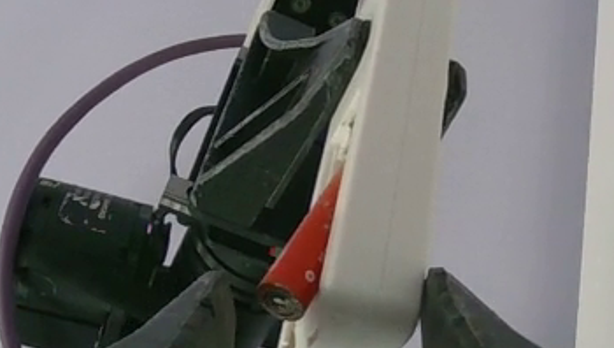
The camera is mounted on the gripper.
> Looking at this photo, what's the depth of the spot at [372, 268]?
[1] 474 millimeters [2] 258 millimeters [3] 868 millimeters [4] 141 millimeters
[4] 141 millimeters
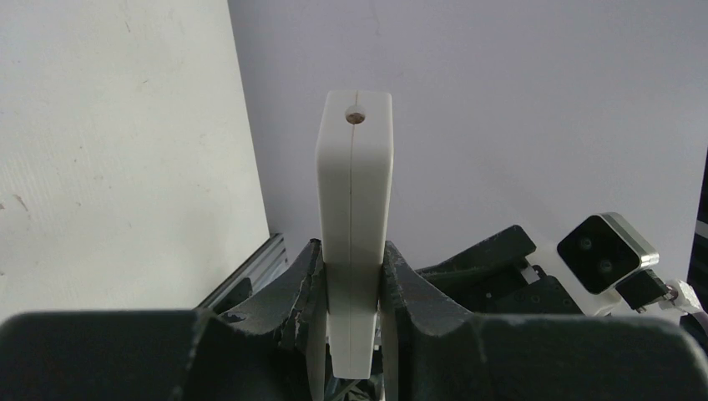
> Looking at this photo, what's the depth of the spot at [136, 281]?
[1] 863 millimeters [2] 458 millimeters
[2] 458 millimeters
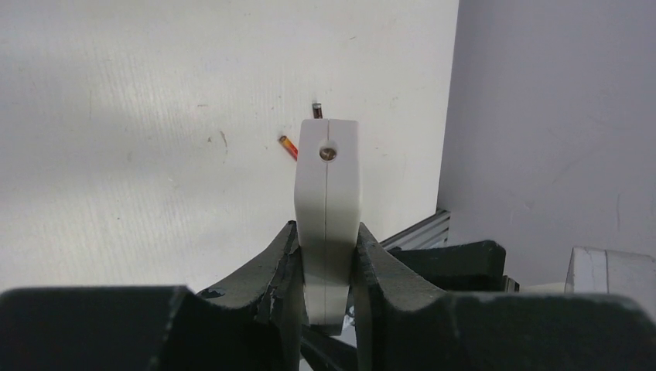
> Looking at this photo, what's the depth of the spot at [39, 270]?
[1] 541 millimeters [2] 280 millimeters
[2] 280 millimeters
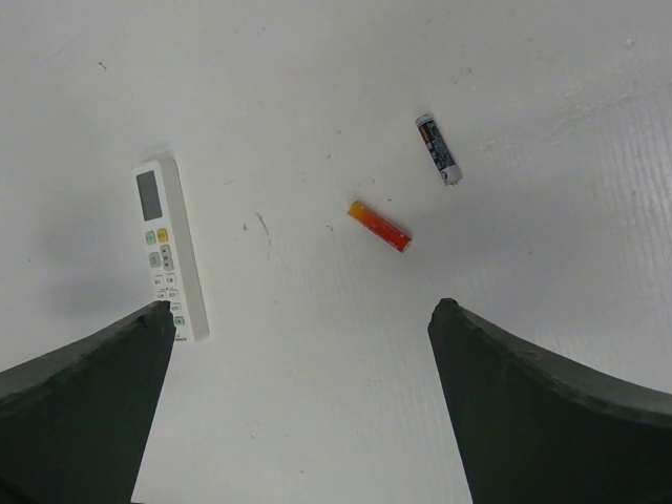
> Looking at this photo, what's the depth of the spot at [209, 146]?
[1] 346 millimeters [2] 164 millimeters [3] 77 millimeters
[1] 346 millimeters
